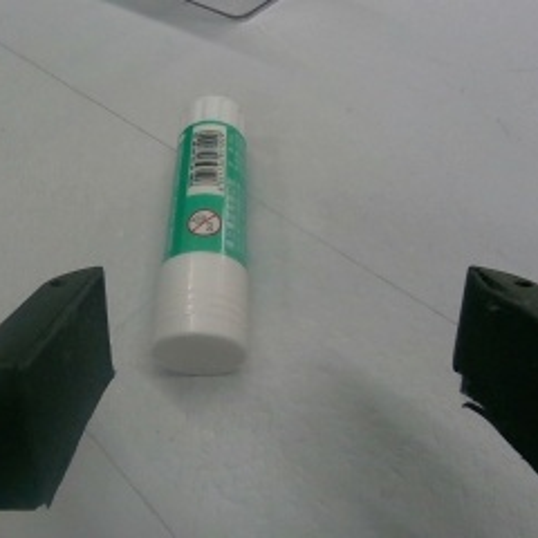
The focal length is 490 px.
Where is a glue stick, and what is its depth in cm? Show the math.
Position in the image: (202, 285)
Endpoints: (168, 232), (244, 238)
Apparent size = √((244 − 168)² + (238 − 232)²) = 76 px
Physical size ≈ 2.2 cm
Depth = focal length × physical size / apparent size = 490 × 2.2 / 76 = 14.2 cm
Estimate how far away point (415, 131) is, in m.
0.19
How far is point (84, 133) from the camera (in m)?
0.21
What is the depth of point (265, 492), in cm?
12.1
